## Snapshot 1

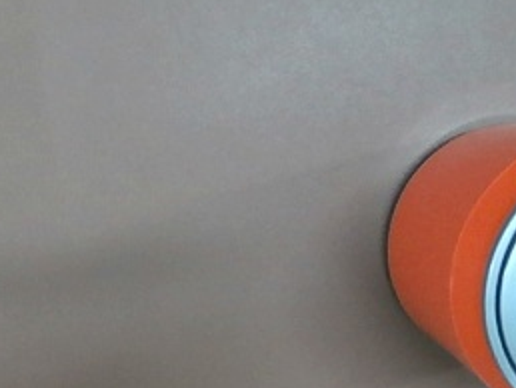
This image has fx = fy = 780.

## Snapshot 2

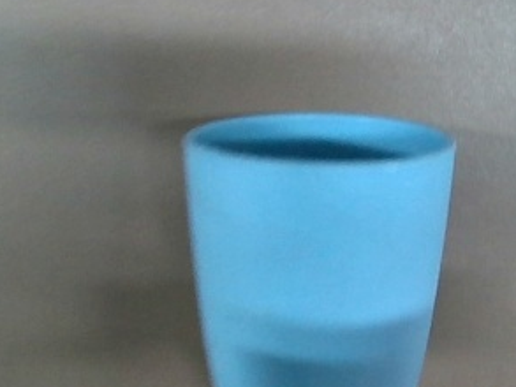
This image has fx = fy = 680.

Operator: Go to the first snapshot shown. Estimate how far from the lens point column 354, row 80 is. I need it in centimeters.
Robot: 61.2cm
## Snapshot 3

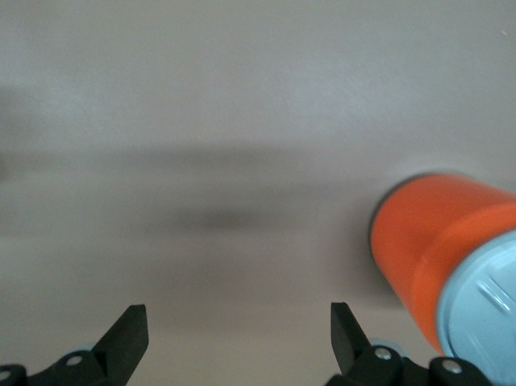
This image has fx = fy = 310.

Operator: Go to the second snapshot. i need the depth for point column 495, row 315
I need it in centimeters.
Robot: 23.6cm
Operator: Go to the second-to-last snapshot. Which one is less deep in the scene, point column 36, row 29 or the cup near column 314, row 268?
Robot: the cup near column 314, row 268
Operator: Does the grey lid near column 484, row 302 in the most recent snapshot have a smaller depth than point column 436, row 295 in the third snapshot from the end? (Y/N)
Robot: Y
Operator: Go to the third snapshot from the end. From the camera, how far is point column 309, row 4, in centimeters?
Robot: 60.6cm
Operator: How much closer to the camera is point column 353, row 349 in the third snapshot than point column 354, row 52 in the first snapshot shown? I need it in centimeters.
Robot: 49.7cm
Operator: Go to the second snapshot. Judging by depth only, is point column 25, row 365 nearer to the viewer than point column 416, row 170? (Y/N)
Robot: N
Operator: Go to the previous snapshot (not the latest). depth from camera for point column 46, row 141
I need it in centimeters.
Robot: 24.9cm
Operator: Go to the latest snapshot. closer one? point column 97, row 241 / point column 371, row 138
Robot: point column 371, row 138
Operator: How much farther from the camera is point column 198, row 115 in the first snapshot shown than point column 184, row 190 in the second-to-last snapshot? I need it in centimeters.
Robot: 36.4cm
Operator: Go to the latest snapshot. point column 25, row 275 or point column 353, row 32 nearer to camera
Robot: point column 353, row 32
